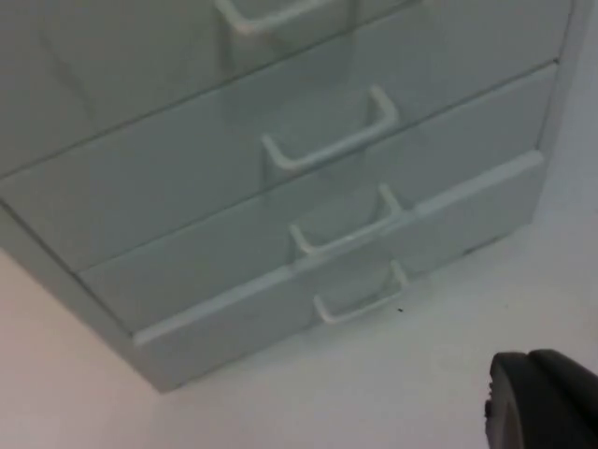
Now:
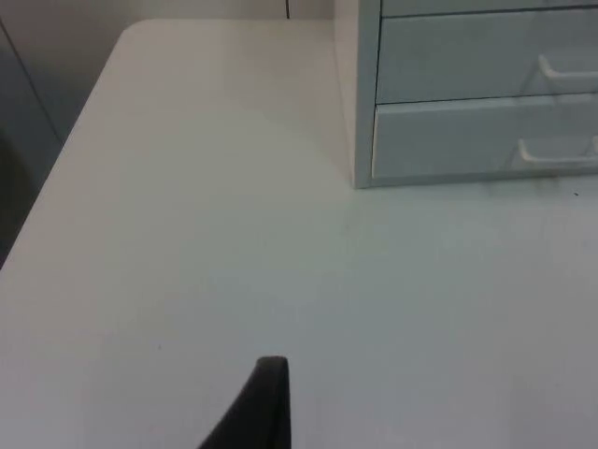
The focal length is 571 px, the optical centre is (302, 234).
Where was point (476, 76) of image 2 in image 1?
[229, 268]
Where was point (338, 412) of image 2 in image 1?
out of view
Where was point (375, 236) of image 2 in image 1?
out of view
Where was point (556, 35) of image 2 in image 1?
[296, 207]
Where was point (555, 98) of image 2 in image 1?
[329, 252]
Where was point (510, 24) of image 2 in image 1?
[238, 219]
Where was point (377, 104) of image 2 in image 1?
[128, 331]
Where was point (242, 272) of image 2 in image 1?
out of view
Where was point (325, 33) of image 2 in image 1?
hidden
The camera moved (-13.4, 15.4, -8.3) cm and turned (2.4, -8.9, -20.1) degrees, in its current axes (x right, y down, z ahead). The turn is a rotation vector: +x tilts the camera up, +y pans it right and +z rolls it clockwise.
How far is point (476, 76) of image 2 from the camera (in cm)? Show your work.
Match in image 1: (229, 268)
Lens distortion: small
Corrected for the turn = (229, 268) rotated by (-2.4, 8.9, 20.1) degrees = (305, 280)
Disparity in y = 280 - 76 = 204 px
Pixels from centre = 280 - 234 = 46 px
Depth = (focal length * move down - pixels from centre * move ahead) / disparity = (571 * 15.4 - 46 * (-8.3)) / 204 = (8793.4 - (-381.8)) / 204 = 9175.2 / 204 = 45.0 cm
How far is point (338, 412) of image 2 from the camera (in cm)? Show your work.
Match in image 1: out of view, so can't triangulate
Depth ~ 40.3 cm
